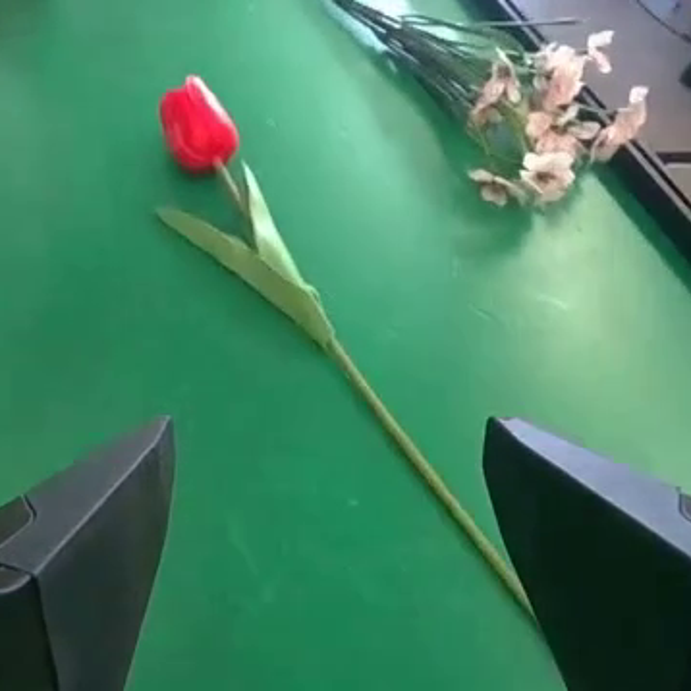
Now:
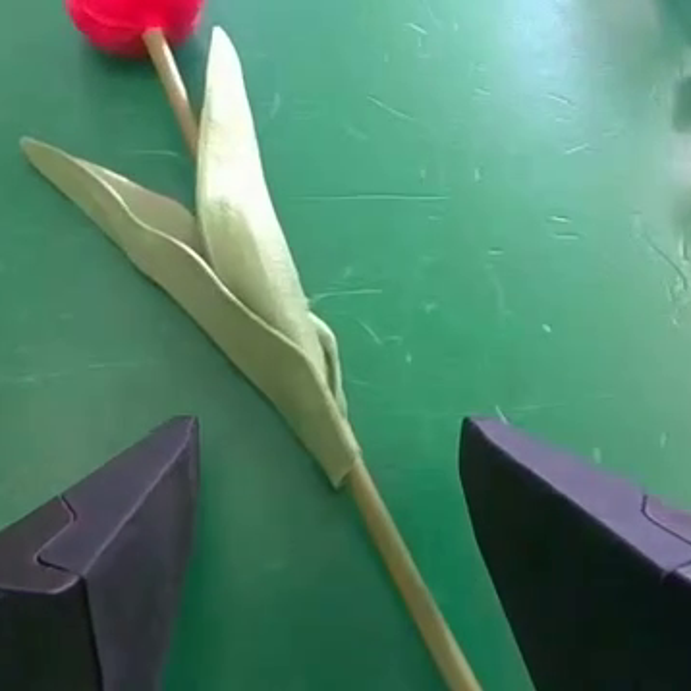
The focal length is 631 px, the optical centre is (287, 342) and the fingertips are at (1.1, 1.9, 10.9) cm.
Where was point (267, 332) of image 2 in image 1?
[292, 286]
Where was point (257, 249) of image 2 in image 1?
[281, 255]
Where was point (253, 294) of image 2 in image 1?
[283, 271]
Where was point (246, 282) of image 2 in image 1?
[279, 266]
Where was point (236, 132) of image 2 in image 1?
[262, 206]
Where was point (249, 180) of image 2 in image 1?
[272, 230]
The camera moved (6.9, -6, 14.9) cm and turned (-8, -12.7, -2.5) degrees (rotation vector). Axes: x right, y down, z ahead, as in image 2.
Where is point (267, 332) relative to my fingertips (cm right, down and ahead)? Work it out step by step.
Match in image 1: (292, 286)
Lens distortion: small
With the camera's turn undone = (292, 286) rotated by (8, 12.7, 2.5) degrees = (441, 196)
Parallax in x = 441 - 267 = 174 px
Pixels from centre = 441 - 287 = 154 px
Depth = (focal length * move right - pixels from centre * move ahead) / parallax = (631 * 6.9 - 154 * 14.9) / 174 = (4353.9 - 2294.6) / 174 = 2059.3 / 174 = 11.8 cm
Right of the camera = (x - centre x) * depth / focal length = (267 - 287) * 11.8 / 631 = -0.4 cm
Down from the camera = (y - centre y) * depth / focal length = (332 - 342) * 11.8 / 631 = -0.2 cm
Offset = (right, down, depth) - fingertips = (-0.4, -0.2, 11.8) - (1.1, 1.9, 10.9) = (-1.5, -2.1, 0.9) cm
Would closing now pinch that exact spot? no
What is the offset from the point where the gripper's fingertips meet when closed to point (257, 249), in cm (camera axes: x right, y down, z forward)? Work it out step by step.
Match in image 1: (281, 255)
Lens distortion: small
With the camera's turn undone = (281, 255) rotated by (8, 12.7, 2.5) degrees = (431, 162)
Parallax in x = 431 - 257 = 174 px
Pixels from centre = 431 - 287 = 144 px
Depth = (focal length * move right - pixels from centre * move ahead) / parallax = (631 * 6.9 - 144 * 14.9) / 174 = (4353.9 - 2145.6) / 174 = 2208.3 / 174 = 12.7 cm
Right of the camera = (x - centre x) * depth / focal length = (257 - 287) * 12.7 / 631 = -0.6 cm
Down from the camera = (y - centre y) * depth / focal length = (249 - 342) * 12.7 / 631 = -1.9 cm
Offset = (right, down, depth) - fingertips = (-0.6, -1.9, 12.7) - (1.1, 1.9, 10.9) = (-1.7, -3.8, 1.8) cm
Would closing now pinch that exact spot? no
